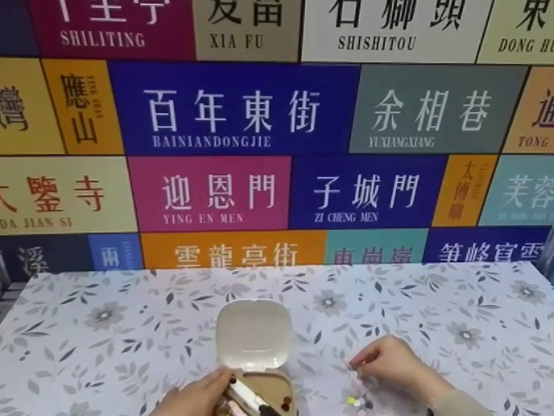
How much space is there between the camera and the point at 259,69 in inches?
28.49

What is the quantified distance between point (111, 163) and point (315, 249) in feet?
1.46

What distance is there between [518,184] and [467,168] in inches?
4.94

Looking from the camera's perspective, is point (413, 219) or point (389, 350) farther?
point (413, 219)

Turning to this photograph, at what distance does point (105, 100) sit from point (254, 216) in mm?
341

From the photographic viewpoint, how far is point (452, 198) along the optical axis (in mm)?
886

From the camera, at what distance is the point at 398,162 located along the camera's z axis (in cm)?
84.3

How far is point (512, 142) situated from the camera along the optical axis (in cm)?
83.6

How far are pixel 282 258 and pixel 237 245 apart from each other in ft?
0.34

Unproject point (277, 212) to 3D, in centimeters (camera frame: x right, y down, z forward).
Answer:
(0.0, 1.1, 86.8)

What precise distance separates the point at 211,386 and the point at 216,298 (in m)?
0.28

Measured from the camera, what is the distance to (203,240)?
88.7cm

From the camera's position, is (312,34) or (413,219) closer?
(312,34)

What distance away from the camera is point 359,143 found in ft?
2.65

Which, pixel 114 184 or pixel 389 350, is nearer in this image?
pixel 389 350

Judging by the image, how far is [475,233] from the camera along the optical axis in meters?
0.94

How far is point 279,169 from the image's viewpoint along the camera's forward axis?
82.3cm

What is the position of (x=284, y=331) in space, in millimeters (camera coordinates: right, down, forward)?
(12, 184, 624)

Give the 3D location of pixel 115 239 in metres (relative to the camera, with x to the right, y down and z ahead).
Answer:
(-0.331, 0.065, 0.872)

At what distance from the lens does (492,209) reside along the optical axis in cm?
90.7

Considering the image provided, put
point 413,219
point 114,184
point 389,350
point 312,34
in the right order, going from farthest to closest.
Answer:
point 413,219, point 114,184, point 312,34, point 389,350

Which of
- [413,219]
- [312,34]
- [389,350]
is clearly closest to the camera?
[389,350]

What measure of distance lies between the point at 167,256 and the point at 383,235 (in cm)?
46.9
